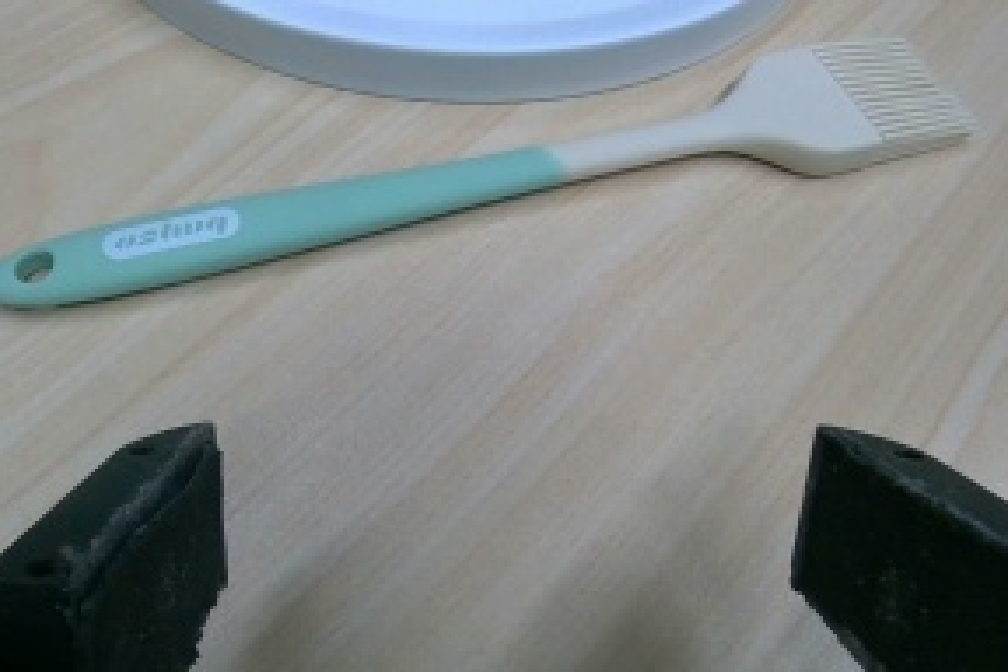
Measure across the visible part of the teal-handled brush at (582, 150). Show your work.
Physical span: about 19.5 cm
Endpoints: (33, 245), (943, 89)
Span in the image = sqrt((943 - 33)^2 + (245 - 89)^2) = 923 px
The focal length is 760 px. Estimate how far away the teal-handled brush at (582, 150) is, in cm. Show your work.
Depth = focal length * physical span / span in the image = 760 * 19.5 / 923 = 16.1 cm
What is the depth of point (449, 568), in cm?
11.9
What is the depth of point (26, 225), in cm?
14.5
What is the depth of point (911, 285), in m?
0.15
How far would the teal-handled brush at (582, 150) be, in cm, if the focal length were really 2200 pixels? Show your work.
Depth = focal length * physical span / span in the image = 2200 * 19.5 / 923 = 46.5 cm
